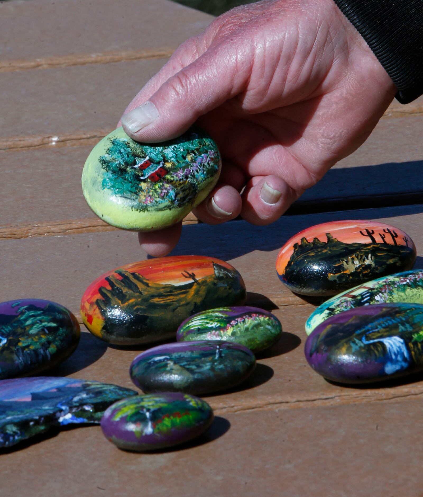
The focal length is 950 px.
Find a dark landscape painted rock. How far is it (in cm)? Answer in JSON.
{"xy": [156, 297], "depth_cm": 39.7}
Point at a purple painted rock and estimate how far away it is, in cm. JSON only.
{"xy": [192, 367], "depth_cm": 35.2}
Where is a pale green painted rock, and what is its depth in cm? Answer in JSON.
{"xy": [150, 178], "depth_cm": 43.1}
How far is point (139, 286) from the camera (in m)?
0.402
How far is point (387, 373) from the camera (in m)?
0.351
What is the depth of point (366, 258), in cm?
41.4
